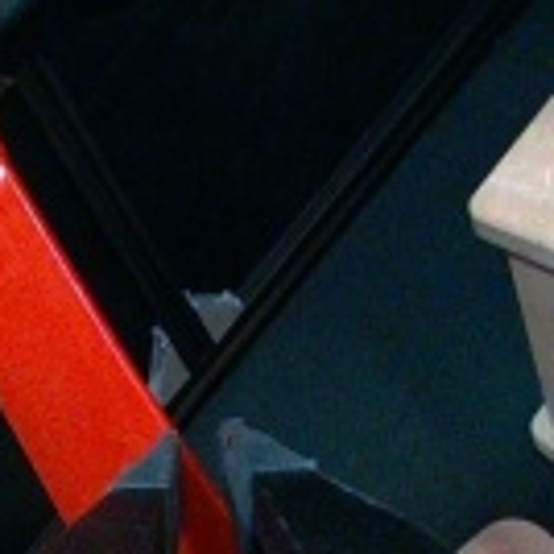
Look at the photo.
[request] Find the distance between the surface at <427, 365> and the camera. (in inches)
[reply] 14.0in
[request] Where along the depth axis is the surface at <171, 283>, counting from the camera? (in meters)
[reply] 0.398m
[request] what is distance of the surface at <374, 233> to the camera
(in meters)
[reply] 0.435m
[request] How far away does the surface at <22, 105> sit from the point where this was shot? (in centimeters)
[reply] 33.4cm
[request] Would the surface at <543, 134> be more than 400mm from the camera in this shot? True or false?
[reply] false
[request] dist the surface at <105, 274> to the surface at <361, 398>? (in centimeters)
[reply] 15.9cm
